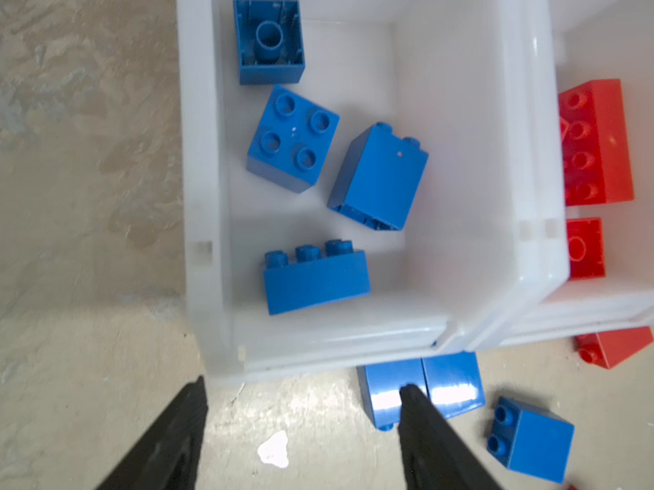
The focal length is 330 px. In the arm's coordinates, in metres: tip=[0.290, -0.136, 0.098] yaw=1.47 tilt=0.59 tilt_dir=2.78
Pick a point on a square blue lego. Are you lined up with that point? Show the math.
Square blue lego: at (295, 132)
Where the gripper would land: (284, 359)
Gap right in the image ≈ 0.004 m
Gap up in the image ≈ 0.089 m
Image right, in the arm's axes = (cos(yaw), sin(yaw)) = (cos(1.47), sin(1.47)) = (0.101, 0.995)
Image up, in the arm's axes = (-sin(yaw), cos(yaw)) = (-0.995, 0.101)
Move = gap right · image right + gap up · image up = 0.004 · (0.101, 0.995) + 0.089 · (-0.995, 0.101) = (-0.088, 0.013) m
New position = tip + move = (0.290, -0.136) + (-0.088, 0.013) = (0.202, -0.123) m
Distance to move = √((-0.088)² + 0.013²) = 0.089 m
Lined up (within 0.02 m)? 0.089 ≥ 0.02, so no
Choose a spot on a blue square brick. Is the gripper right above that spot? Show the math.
Blue square brick: at (318, 281)
Where the gripper would land: (284, 359)
Gap right in the image ≈ 0.016 m
Gap up in the image ≈ 0.029 m
Image right, in the arm's axes = (cos(yaw), sin(yaw)) = (cos(1.47), sin(1.47)) = (0.101, 0.995)
Image up, in the arm's axes = (-sin(yaw), cos(yaw)) = (-0.995, 0.101)
Move = gap right · image right + gap up · image up = 0.016 · (0.101, 0.995) + 0.029 · (-0.995, 0.101) = (-0.027, 0.019) m
New position = tip + move = (0.290, -0.136) + (-0.027, 0.019) = (0.263, -0.117) m
Distance to move = √((-0.027)² + 0.019²) = 0.033 m
Lined up (within 0.02 m)? 0.033 ≥ 0.02, so no
